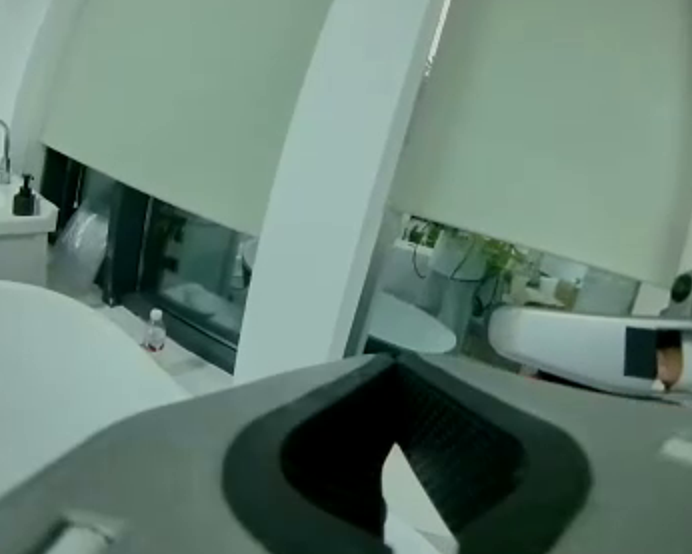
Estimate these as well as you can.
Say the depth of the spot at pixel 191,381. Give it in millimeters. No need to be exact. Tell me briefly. 1021 millimetres from the camera.
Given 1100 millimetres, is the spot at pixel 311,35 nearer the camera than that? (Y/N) Y
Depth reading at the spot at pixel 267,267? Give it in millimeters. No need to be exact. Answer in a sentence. It's about 661 millimetres away.
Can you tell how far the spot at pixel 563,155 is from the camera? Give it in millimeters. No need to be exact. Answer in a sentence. It's 559 millimetres away.
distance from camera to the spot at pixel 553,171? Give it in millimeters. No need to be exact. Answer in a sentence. It's 575 millimetres away.
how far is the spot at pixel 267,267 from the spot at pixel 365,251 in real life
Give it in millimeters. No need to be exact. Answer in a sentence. It comes to 217 millimetres.
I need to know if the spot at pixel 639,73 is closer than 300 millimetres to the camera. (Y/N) N
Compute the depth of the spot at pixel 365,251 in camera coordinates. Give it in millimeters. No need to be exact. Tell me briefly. About 616 millimetres from the camera.
